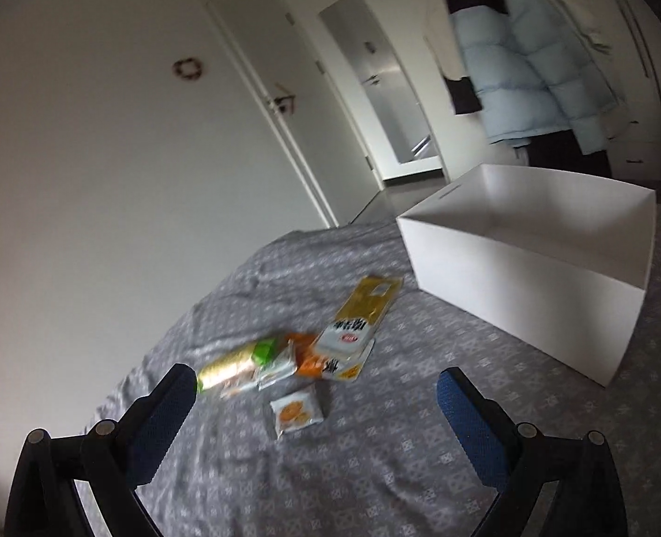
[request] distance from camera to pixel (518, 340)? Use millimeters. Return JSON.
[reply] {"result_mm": 247}
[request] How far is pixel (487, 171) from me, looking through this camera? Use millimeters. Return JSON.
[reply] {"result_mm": 388}
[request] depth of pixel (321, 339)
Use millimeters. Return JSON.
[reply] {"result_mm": 384}
